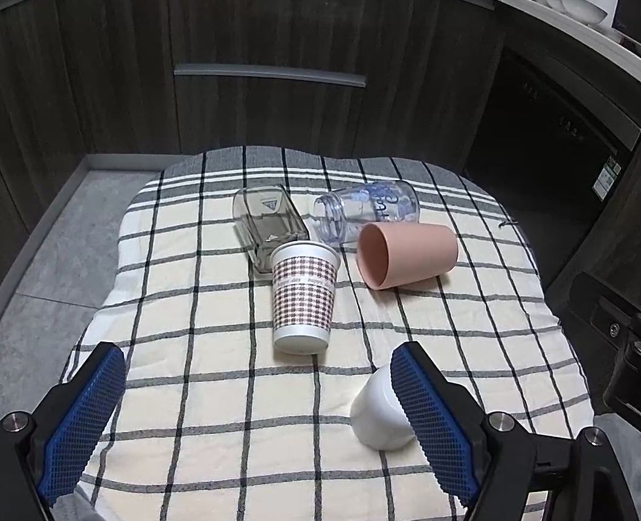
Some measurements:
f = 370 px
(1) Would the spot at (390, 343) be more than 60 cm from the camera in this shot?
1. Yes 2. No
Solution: 2
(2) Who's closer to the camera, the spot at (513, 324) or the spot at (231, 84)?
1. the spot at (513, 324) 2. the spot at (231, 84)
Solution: 1
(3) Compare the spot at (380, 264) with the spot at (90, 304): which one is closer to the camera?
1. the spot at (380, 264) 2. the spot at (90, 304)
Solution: 1
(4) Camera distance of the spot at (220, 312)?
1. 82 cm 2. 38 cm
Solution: 2
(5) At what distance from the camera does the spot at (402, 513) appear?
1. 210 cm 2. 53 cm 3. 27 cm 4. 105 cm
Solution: 3
